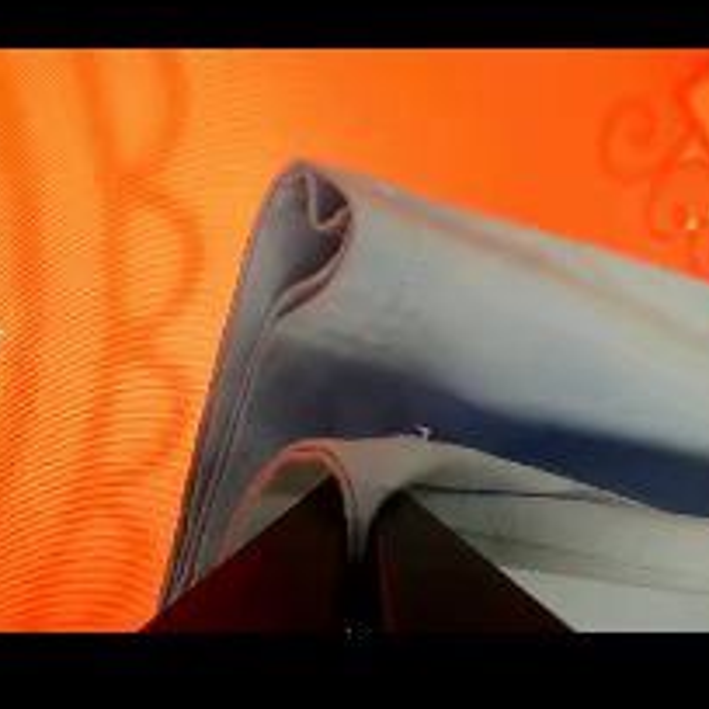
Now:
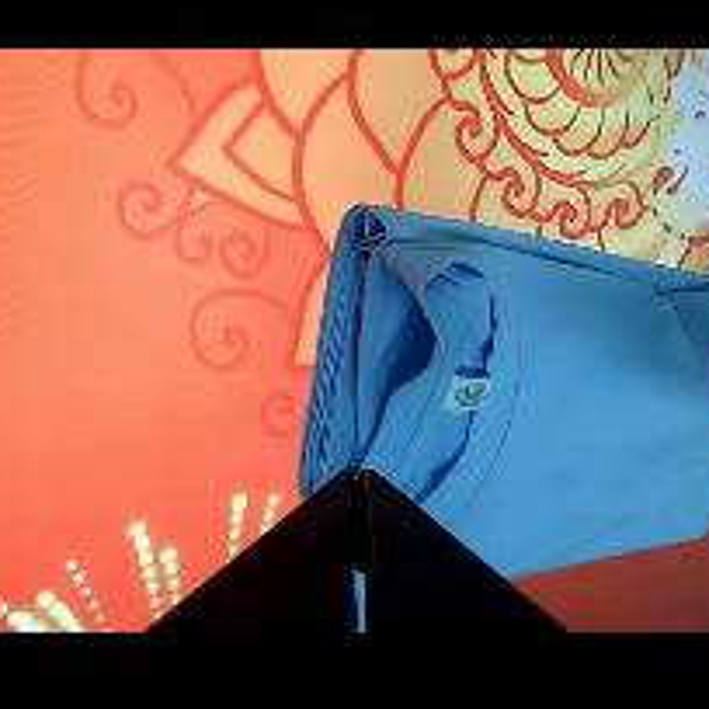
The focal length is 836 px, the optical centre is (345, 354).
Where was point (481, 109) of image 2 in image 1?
out of view
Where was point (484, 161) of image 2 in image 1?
out of view
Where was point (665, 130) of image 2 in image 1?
out of view
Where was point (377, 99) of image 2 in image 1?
out of view
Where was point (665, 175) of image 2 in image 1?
out of view
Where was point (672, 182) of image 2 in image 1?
out of view
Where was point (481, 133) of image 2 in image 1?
out of view
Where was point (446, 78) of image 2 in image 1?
out of view
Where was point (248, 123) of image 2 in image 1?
out of view
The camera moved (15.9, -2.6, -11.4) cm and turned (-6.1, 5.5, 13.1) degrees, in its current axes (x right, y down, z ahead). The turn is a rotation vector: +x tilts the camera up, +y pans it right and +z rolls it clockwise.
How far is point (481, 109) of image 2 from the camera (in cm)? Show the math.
Match in image 1: out of view, so can't triangulate
Estimated depth ≈ 47.3 cm
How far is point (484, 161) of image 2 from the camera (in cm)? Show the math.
Match in image 1: out of view, so can't triangulate
Estimated depth ≈ 48.2 cm
